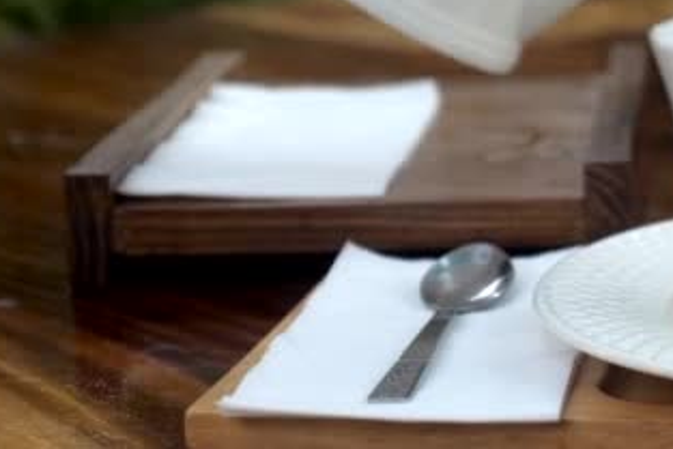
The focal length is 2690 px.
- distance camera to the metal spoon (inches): 30.3
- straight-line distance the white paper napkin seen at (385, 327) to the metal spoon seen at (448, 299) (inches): 1.0
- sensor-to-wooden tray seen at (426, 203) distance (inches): 33.0
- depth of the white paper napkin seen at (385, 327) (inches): 29.6
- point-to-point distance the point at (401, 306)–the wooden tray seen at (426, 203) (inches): 2.7
